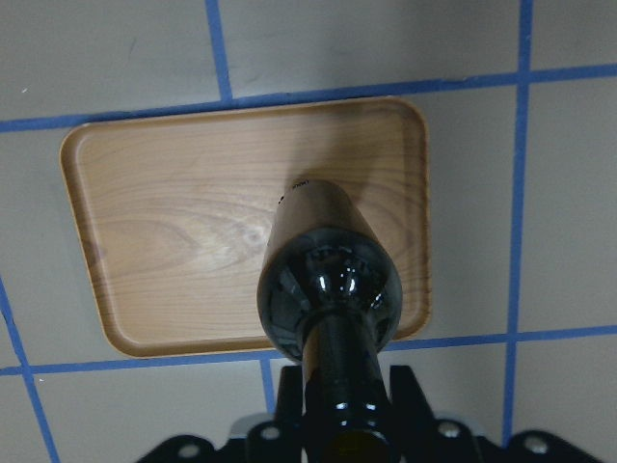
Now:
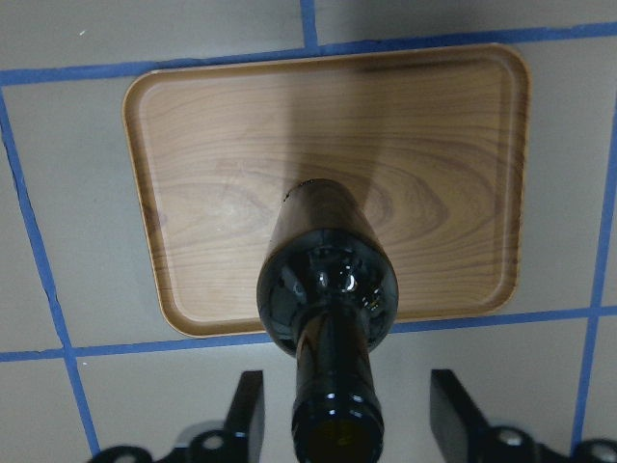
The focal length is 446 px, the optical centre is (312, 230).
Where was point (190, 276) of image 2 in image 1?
[129, 303]
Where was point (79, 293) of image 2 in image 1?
[32, 317]
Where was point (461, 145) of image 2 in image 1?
[370, 185]
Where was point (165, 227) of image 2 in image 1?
[104, 259]
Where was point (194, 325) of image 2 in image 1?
[135, 347]
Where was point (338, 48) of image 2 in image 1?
[252, 100]
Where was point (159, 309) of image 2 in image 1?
[102, 332]
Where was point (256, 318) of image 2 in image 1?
[193, 341]
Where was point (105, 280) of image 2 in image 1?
[54, 306]
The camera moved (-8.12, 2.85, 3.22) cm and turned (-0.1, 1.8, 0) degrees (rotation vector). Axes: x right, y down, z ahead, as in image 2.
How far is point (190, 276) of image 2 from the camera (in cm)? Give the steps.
Match in image 1: (129, 303)
Lens distortion: small
Without the rotation = (129, 303) rotated by (0.1, -1.8, 0) degrees = (112, 303)
Shift in x = 112 - 190 = -78 px
Pixels from centre = 112 - 312 = -200 px
Depth = (focal length * move right - pixels from centre * move ahead) / shift = (446 * (-8.12) - (-200) * 3.22) / (-78) = (-3621.52 - (-644)) / (-78) = -2977.52 / (-78) = 38.2 cm
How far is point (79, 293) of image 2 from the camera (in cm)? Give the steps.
Match in image 1: (32, 317)
Lens distortion: small
Without the rotation = (32, 317) rotated by (0.1, -1.8, 0) degrees = (12, 318)
Shift in x = 12 - 79 = -67 px
Pixels from centre = 12 - 312 = -300 px
Depth = (focal length * move right - pixels from centre * move ahead) / shift = (446 * (-8.12) - (-300) * 3.22) / (-67) = (-3621.52 - (-966)) / (-67) = -2655.52 / (-67) = 39.6 cm
